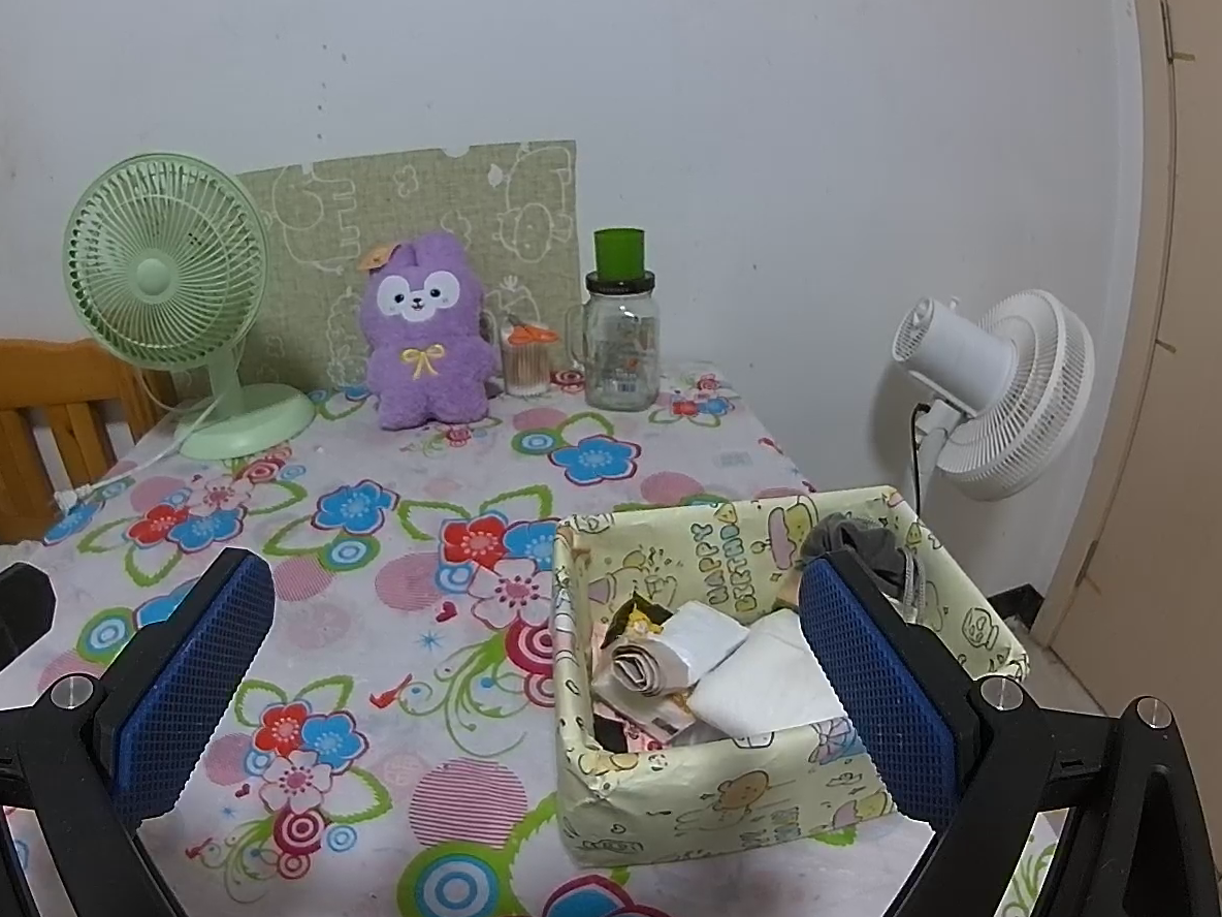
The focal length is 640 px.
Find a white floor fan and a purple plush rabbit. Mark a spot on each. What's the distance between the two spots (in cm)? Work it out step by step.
White floor fan: at (1006, 381), depth ≈ 63.1 cm
Purple plush rabbit: at (422, 307), depth ≈ 66.7 cm
Offset in the image plane ≈ 70.9 cm
Depth offset = 66.7 − 63.1 = 3.6 cm
Straight-line distance = √(offset in the image plane² + depth offset²) = √(70.9² + 3.6²) = 71.0 cm
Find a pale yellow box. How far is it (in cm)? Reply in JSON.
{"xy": [697, 801], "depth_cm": 17.9}
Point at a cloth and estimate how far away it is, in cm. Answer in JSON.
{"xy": [371, 880], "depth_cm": 21.4}
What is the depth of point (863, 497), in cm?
31.8
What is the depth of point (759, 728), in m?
0.23
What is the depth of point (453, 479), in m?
0.56
